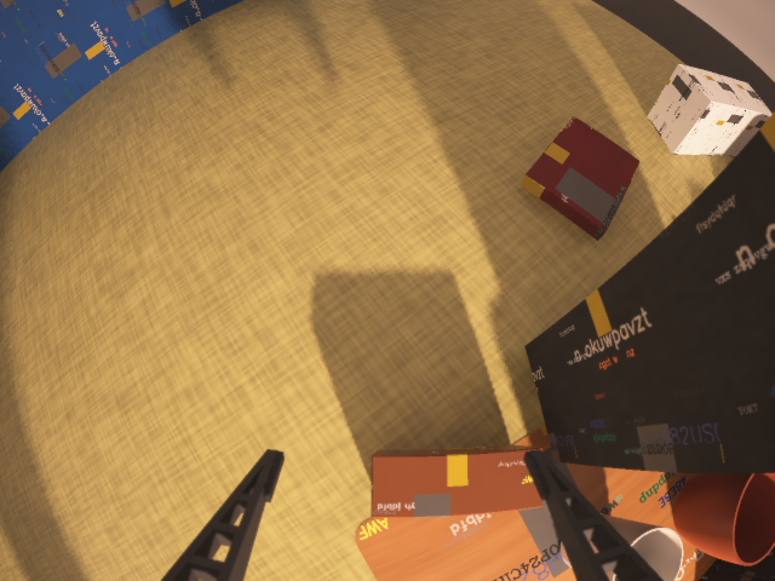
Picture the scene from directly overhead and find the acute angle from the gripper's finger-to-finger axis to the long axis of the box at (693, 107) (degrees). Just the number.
11
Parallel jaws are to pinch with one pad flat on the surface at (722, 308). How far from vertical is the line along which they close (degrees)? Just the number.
90
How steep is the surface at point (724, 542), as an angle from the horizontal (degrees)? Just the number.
89
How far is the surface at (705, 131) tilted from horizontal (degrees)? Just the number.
90
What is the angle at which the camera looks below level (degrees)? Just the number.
68
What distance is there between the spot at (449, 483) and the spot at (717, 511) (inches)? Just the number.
8.1
